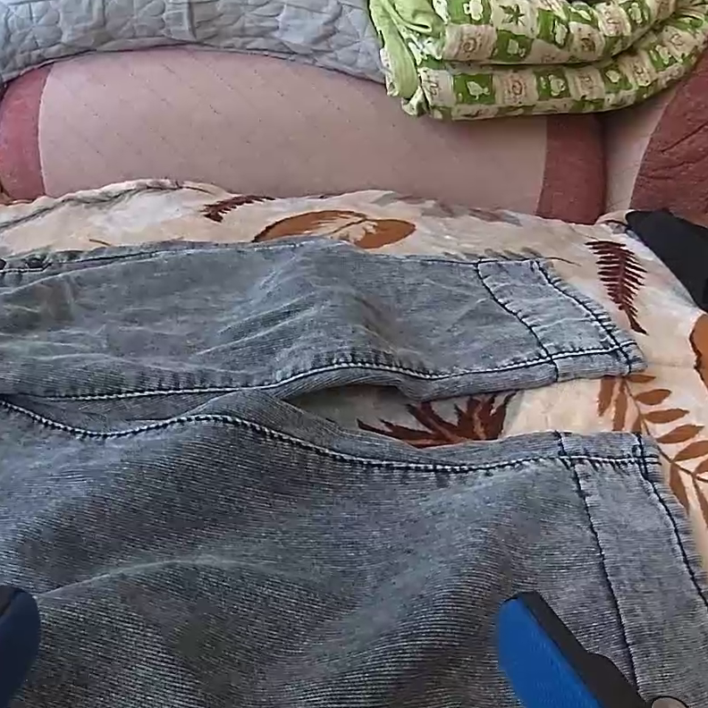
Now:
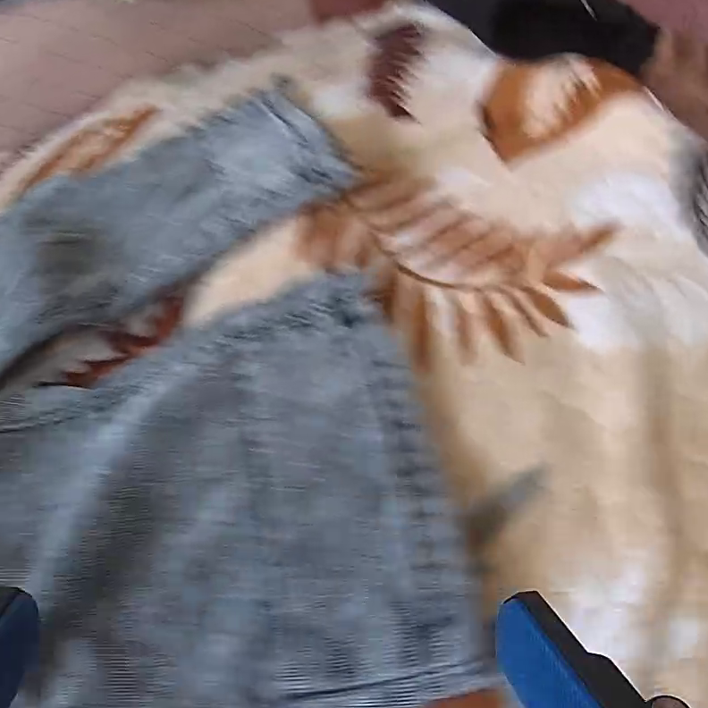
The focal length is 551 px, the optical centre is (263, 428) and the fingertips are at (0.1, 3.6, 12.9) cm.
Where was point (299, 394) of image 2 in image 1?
[622, 518]
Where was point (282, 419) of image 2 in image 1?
[611, 533]
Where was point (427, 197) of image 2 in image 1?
[669, 402]
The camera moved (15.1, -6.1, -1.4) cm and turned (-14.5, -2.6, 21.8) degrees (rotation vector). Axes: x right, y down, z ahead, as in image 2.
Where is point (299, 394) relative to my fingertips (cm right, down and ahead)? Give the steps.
Same point in image 1: (622, 518)
Lens distortion: too large to triangulate
Depth ≈ 20.6 cm
Right of the camera = (x − centre x) × depth ÷ focal length = (299 − 263) × 20.6 ÷ 551 = 1.3 cm
Down from the camera = (y − centre y) × depth ÷ focal length = (394 − 428) × 20.6 ÷ 551 = -1.3 cm
From the fingertips = (right, down, depth) − fingertips = (1.3, -1.3, 20.6) − (0.1, 3.6, 12.9) = (1.2, -4.9, 7.7) cm
Between the fingers? no
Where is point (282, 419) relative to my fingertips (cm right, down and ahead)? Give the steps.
Same point in image 1: (611, 533)
Lens distortion: too large to triangulate
Depth ≈ 20.2 cm
Right of the camera = (x − centre x) × depth ÷ focal length = (282 − 263) × 20.2 ÷ 551 = 0.7 cm
Down from the camera = (y − centre y) × depth ÷ focal length = (419 − 428) × 20.2 ÷ 551 = -0.3 cm
From the fingertips = (right, down, depth) − fingertips = (0.7, -0.3, 20.2) − (0.1, 3.6, 12.9) = (0.6, -3.9, 7.3) cm
Between the fingers? no
